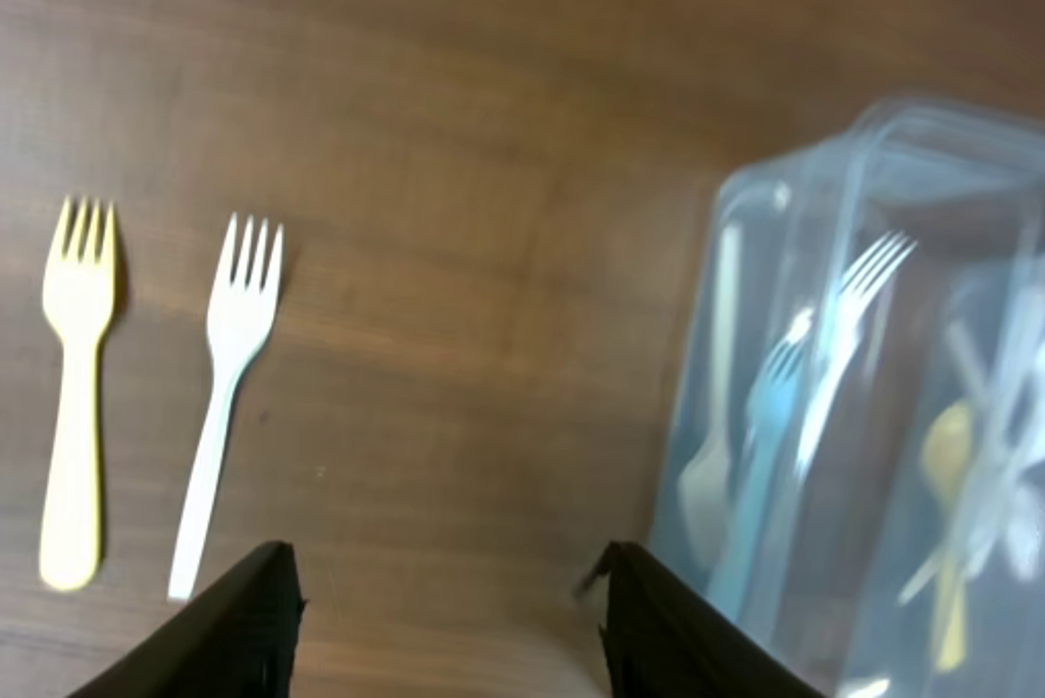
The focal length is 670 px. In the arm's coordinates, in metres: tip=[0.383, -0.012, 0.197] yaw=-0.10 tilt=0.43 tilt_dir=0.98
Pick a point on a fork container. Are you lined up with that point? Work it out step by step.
Fork container: pixel (953, 173)
Spot straight below the gripper: (358, 374)
Error right in the image ≈ 0.237 m
Error up in the image ≈ 0.087 m
Image right, in the arm's axes = (cos(yaw), sin(yaw)) = (cos(-0.10), sin(-0.10)) = (0.995, -0.100)
Image up, in the arm's axes = (-sin(yaw), cos(yaw)) = (0.100, 0.995)
Move = error right × image right + error up × image up = 0.237 × (0.995, -0.100) + 0.087 × (0.100, 0.995) = (0.245, 0.063) m
New position = tip + move = (0.383, -0.012) + (0.245, 0.063) = (0.628, 0.051) m
Distance to move = √(0.245² + 0.063²) = 0.253 m
Lined up (within 0.02 m)? 0.253 ≥ 0.02, so no
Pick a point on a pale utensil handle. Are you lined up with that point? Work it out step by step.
Pale utensil handle: pixel (70, 524)
Spot straight below the gripper: (358, 374)
Error right in the image ≈ -0.121 m
Error up in the image ≈ -0.060 m
Image right, in the arm's axes = (cos(yaw), sin(yaw)) = (cos(-0.10), sin(-0.10)) = (0.995, -0.100)
Image up, in the arm's axes = (-sin(yaw), cos(yaw)) = (0.100, 0.995)
Move = error right × image right + error up × image up = -0.121 × (0.995, -0.100) + (-0.060) × (0.100, 0.995) = (-0.126, -0.048) m
New position = tip + move = (0.383, -0.012) + (-0.126, -0.048) = (0.257, -0.060) m
Distance to move = √((-0.126)² + (-0.048)²) = 0.135 m
Lined up (within 0.02 m)? 0.135 ≥ 0.02, so no
